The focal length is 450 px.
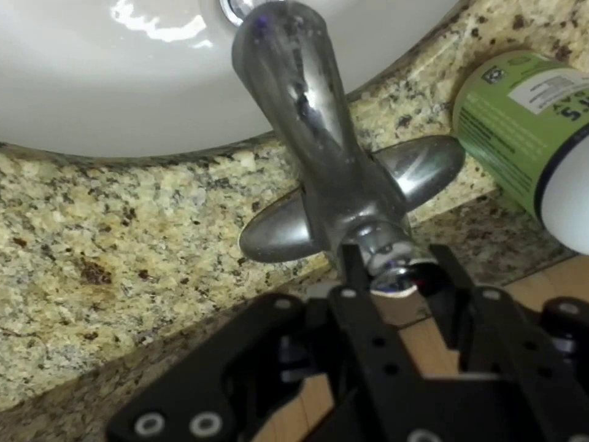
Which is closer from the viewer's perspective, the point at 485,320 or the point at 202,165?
the point at 485,320

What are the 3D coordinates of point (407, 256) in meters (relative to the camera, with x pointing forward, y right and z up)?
(0.163, 0.041, -0.013)

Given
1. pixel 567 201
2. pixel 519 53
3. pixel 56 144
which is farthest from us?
pixel 56 144

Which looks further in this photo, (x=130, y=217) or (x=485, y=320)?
(x=130, y=217)

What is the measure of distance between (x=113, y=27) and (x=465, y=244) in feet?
0.82

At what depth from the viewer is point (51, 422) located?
0.34 metres

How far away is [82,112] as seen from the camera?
0.28 metres

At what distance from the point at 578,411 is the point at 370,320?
4.6 centimetres

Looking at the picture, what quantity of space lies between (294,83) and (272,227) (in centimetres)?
13.8

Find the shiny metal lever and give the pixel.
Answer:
[383, 240]

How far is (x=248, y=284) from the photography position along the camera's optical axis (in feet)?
1.12

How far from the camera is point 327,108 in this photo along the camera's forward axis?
186 mm

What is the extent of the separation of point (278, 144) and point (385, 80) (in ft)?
0.25

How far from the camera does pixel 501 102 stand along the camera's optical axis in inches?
9.06

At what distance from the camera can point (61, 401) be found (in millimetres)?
358

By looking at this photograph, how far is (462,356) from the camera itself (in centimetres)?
13.6

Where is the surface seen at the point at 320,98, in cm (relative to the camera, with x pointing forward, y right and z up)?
(18.3, 1.1, 5.0)

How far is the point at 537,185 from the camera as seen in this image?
0.20 metres
